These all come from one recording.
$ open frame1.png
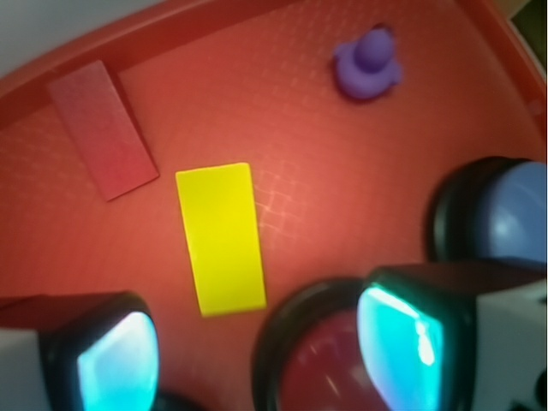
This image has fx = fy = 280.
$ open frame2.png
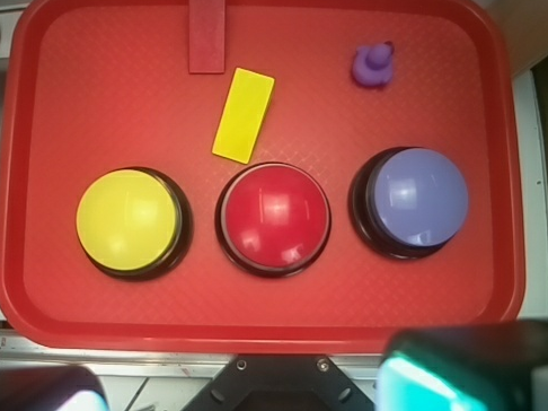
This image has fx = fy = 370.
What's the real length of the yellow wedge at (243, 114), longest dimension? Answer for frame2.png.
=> 6.7 centimeters
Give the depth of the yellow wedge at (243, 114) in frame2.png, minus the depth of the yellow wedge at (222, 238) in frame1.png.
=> 16.3 centimeters
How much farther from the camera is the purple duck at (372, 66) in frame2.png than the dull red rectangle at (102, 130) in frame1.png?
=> 15.1 centimeters
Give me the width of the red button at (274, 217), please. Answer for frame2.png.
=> 8.0 centimeters
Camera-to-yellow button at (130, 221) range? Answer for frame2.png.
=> 26.2 centimeters
